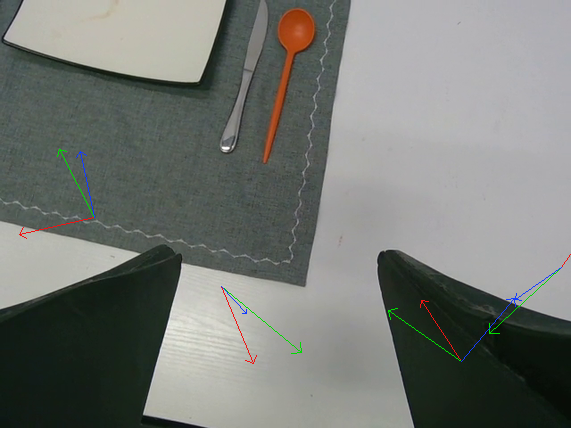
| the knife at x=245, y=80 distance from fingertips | 293 mm |
